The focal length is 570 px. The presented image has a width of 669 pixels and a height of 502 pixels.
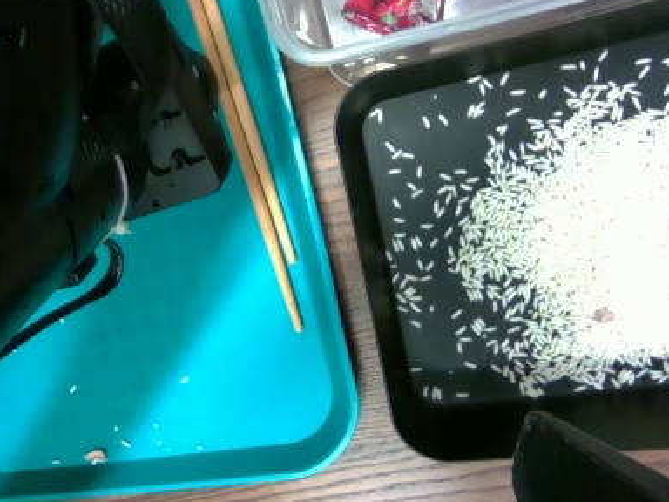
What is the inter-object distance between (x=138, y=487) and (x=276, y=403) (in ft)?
0.346

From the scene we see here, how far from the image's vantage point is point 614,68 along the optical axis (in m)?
0.276

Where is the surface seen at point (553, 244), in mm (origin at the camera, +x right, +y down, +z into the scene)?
(103, -3, 293)

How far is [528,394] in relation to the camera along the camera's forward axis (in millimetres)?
309

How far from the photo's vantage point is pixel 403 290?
12.09 inches

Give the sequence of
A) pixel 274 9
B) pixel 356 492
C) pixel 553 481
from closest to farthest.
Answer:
1. pixel 553 481
2. pixel 274 9
3. pixel 356 492

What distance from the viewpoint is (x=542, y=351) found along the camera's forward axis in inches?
11.93

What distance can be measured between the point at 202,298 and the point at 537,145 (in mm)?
191

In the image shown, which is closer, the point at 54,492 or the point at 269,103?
the point at 269,103

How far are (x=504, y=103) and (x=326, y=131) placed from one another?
0.086m

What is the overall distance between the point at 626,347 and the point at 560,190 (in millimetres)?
82

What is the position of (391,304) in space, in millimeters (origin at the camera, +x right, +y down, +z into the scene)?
(28, 28, 309)

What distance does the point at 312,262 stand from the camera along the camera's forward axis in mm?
306

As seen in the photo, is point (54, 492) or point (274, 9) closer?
point (274, 9)

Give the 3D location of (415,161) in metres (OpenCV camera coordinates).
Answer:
(0.039, -0.045, 0.294)

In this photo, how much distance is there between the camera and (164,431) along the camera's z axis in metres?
0.340

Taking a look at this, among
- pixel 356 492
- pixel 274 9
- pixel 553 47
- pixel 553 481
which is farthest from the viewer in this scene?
pixel 356 492

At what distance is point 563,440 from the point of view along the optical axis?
8.8cm

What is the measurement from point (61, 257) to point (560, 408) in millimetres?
256

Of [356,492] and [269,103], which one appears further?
[356,492]

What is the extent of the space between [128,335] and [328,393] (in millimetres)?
124

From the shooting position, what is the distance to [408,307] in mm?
308

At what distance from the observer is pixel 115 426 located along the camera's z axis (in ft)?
1.127
